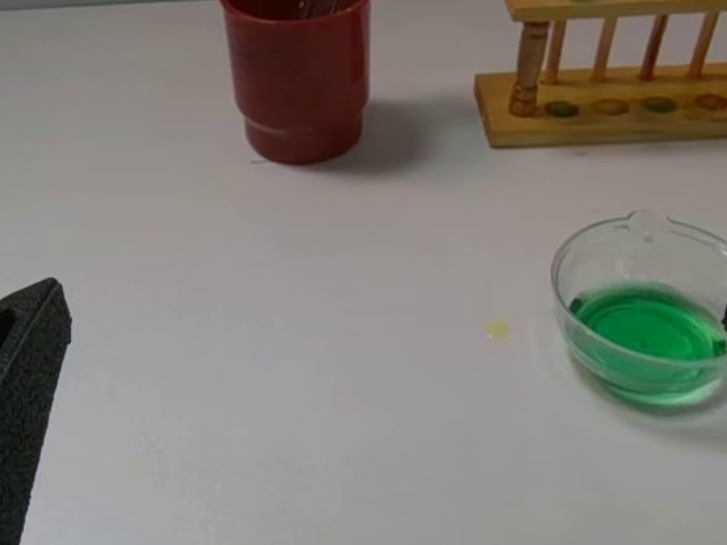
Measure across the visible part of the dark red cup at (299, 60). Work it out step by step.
Actual span ≈ 7.3 cm
Opposite edges: (230, 60), (367, 60)
Apparent span = 367 - 230 = 137 px
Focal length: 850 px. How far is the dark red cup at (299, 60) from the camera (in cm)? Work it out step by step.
Distance from the camera = focal length × actual span / apparent span = 850 × 7.3 / 137 = 45.3 cm
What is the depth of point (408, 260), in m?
0.427
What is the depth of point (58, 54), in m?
0.582
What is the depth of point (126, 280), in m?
0.425
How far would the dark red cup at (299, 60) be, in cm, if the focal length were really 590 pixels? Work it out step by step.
Distance from the camera = focal length × actual span / apparent span = 590 × 7.3 / 137 = 31.4 cm
